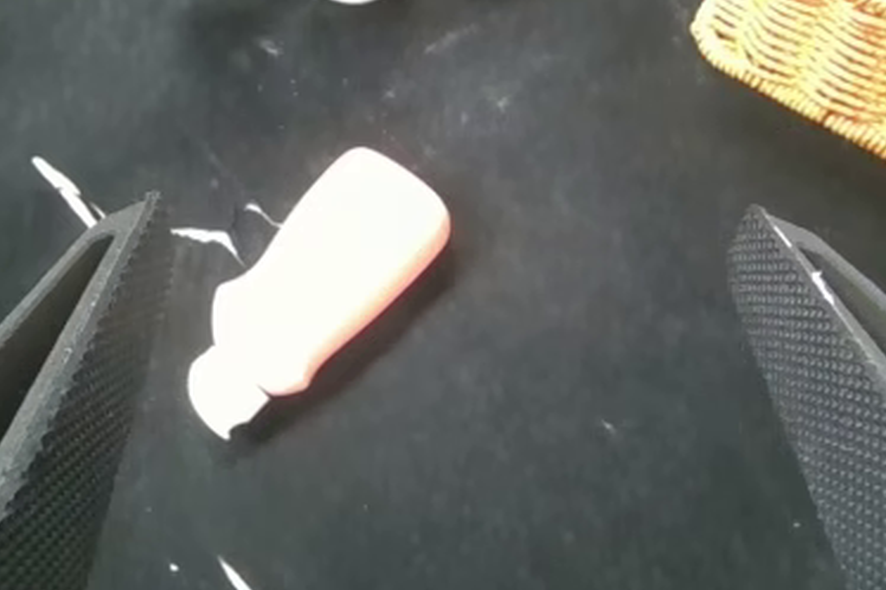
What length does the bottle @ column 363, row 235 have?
~11.6 centimetres.

